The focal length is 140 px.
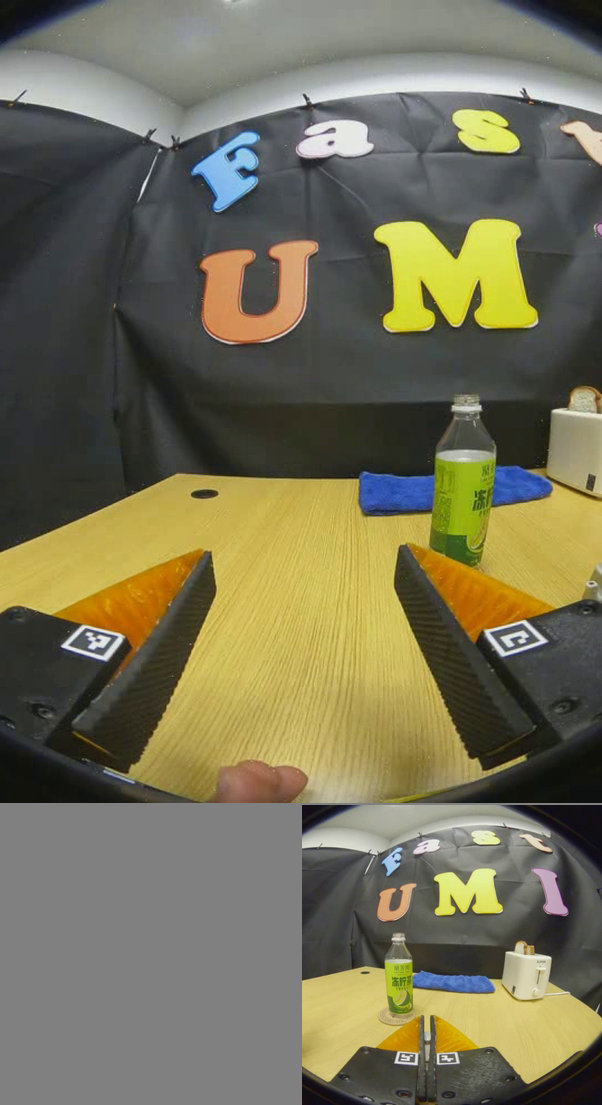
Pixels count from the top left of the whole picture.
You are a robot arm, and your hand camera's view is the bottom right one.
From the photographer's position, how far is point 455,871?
25.32 inches

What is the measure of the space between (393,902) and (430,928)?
1.219ft

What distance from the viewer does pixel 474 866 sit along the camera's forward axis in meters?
0.605

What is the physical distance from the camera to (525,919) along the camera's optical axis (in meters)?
0.531

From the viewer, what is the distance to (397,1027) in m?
0.209

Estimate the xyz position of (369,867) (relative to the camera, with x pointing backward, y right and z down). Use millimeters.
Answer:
(-818, -728, -977)

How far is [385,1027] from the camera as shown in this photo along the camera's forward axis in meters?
0.200

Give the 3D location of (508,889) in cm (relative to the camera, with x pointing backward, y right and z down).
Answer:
(-55.0, 30.2, -36.9)

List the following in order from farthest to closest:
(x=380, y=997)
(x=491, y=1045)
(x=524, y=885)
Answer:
1. (x=524, y=885)
2. (x=380, y=997)
3. (x=491, y=1045)

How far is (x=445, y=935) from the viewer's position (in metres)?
0.667

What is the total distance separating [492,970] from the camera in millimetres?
616

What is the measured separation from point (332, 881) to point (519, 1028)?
4.613ft

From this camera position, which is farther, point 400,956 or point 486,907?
point 486,907

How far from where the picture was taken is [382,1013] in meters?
0.247

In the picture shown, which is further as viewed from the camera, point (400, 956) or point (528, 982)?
point (528, 982)

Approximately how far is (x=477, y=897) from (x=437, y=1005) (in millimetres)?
588

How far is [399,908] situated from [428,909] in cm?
21.0
